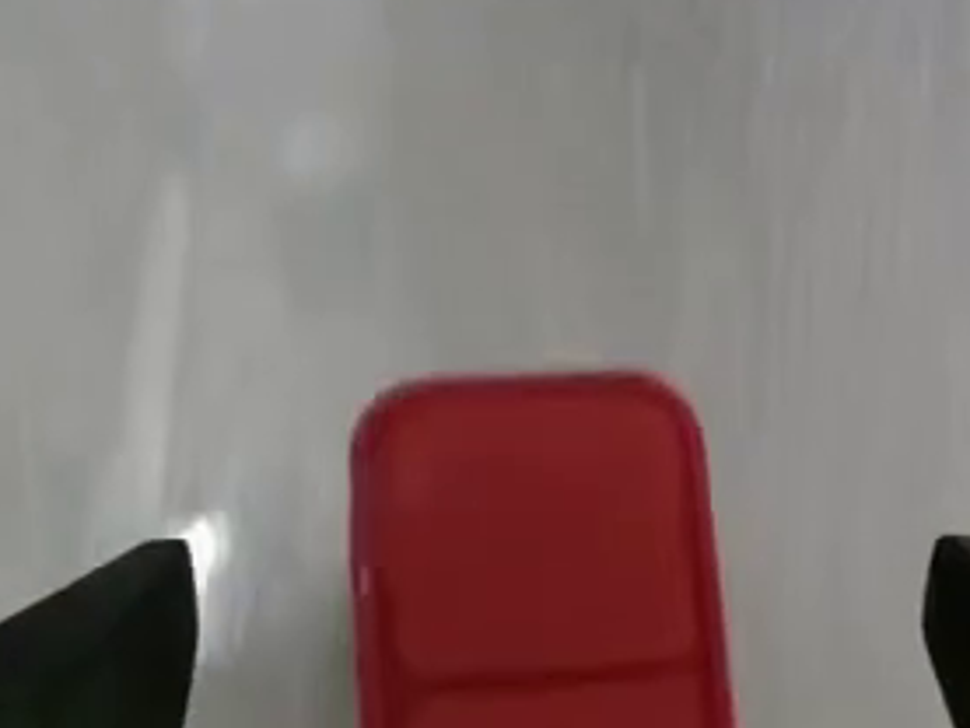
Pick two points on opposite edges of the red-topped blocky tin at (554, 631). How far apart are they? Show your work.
Real size ≈ 4.7 cm
Opposite edges: (353, 646), (724, 620)
Size in the image = √((724 - 353)² + (646 - 620)²) = 372 px
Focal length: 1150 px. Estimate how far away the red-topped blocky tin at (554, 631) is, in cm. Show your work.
Distance from the camera = focal length × real size / size in the image = 1150 × 4.7 / 372 = 14.5 cm
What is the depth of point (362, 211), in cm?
23.7
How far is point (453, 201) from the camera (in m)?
0.240
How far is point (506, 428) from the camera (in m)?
0.146
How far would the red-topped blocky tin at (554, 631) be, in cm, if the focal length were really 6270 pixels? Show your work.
Distance from the camera = focal length × real size / size in the image = 6270 × 4.7 / 372 = 79.2 cm
